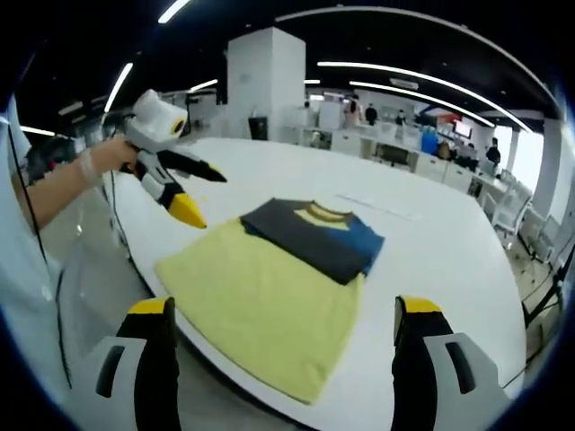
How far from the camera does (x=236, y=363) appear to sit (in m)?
0.190

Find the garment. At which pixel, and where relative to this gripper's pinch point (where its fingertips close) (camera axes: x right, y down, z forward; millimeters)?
[314,236], offset (58, -8, 297)

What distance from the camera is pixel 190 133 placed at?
544.8cm

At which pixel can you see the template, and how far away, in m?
(260, 305), 0.275 m

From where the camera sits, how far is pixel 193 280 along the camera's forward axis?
307 millimetres

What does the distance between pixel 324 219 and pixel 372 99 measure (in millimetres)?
7394

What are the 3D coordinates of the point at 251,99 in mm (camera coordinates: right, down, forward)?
(-542, -1928, 2699)

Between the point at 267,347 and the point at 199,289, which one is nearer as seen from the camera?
the point at 267,347

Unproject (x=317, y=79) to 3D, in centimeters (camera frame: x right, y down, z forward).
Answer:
(113.8, -461.3, 517.7)

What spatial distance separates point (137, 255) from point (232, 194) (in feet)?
1.188

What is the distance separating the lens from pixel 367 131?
2479 mm

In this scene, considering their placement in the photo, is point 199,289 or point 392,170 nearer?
point 199,289

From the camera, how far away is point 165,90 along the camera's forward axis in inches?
164.01

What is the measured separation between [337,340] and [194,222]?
9.68 inches

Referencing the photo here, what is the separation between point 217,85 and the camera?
9.588 ft

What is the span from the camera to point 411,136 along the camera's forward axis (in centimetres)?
183.2

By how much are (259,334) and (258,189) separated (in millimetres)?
491

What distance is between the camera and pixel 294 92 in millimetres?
2816

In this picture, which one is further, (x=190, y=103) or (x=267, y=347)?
(x=190, y=103)
